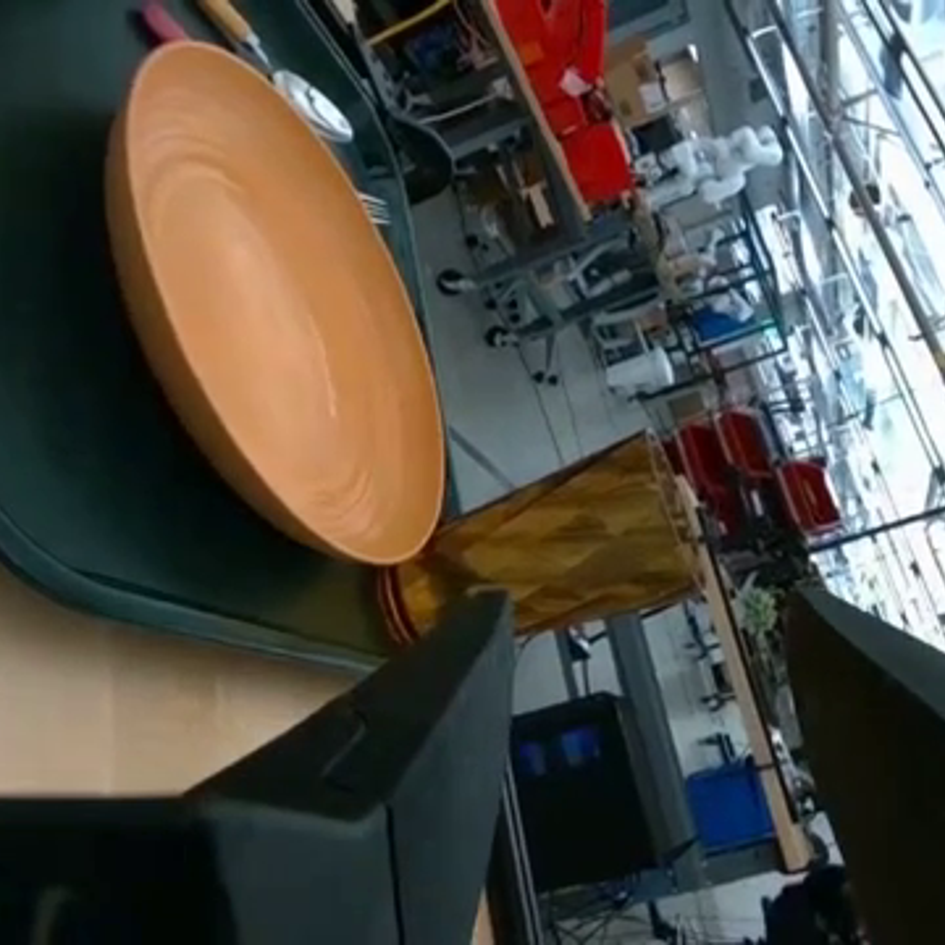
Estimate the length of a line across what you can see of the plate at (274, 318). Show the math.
True span: about 22.0 cm
Edge pixels: (145, 60), (395, 560)
Apparent span = sqrt((395 - 145)^2 + (560 - 60)^2) = 559 px
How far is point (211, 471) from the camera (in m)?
0.331
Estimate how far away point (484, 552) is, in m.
0.422
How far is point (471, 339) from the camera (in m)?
3.683
